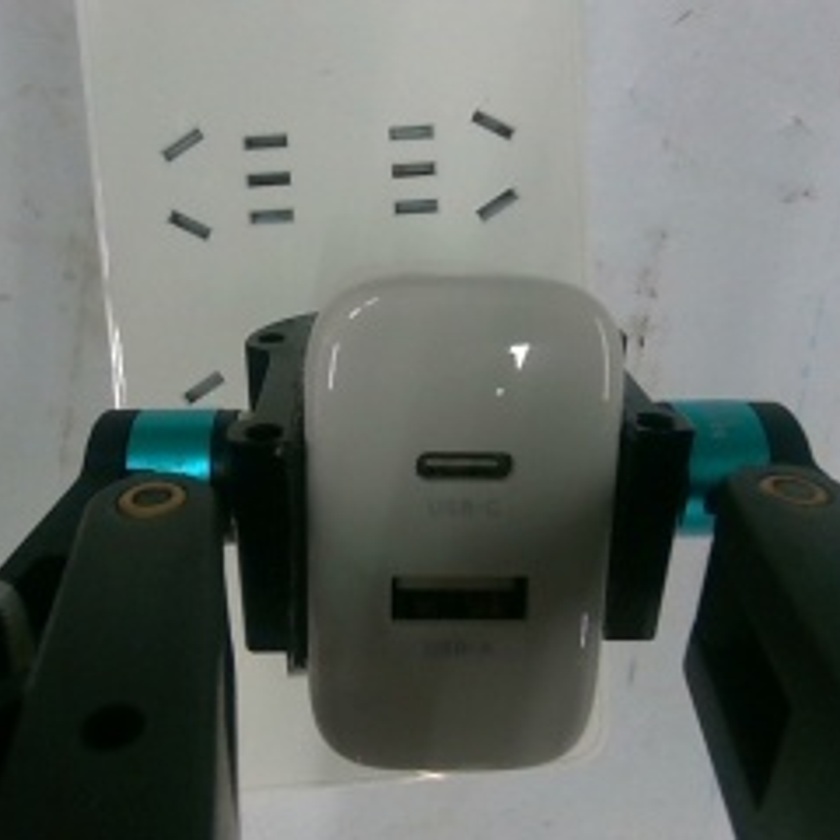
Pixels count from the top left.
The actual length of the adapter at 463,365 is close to 5.8 cm.
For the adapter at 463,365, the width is 3.4 cm.
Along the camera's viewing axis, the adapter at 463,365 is 8.3 cm out.
